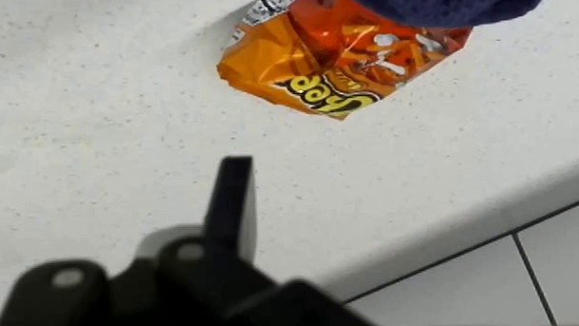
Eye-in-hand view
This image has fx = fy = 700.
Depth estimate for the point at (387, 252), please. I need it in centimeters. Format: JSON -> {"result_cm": 63.9}
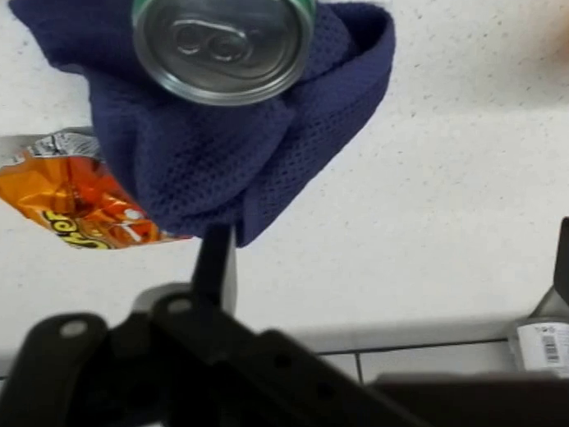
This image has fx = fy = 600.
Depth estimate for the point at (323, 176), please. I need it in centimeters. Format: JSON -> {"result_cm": 42.0}
